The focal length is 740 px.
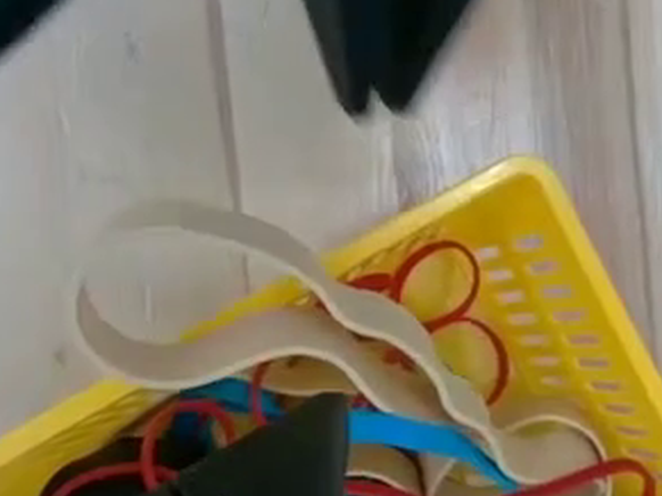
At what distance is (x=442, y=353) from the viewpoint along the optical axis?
0.21 m

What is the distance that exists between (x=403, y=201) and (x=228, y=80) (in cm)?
5.8

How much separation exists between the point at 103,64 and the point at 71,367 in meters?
0.08

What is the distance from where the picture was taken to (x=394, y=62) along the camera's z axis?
0.457ft

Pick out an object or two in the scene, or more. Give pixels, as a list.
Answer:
- yellow tray [597,372]

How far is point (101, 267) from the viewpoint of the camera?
0.21 m

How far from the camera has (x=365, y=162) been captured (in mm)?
216

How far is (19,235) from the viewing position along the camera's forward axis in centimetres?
20.8

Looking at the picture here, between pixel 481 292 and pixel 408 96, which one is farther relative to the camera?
pixel 481 292

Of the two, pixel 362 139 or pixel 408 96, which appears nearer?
pixel 408 96

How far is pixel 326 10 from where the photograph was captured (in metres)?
0.13

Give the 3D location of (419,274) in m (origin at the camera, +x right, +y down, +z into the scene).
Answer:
(0.025, 0.007, 0.208)

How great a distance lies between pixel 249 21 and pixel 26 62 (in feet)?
0.19

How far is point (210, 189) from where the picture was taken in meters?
0.21

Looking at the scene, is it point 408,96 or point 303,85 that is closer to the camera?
point 408,96

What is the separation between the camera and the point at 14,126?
0.21 m

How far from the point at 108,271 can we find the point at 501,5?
13.5cm

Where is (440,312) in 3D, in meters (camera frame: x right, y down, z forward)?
(0.032, 0.019, 0.210)
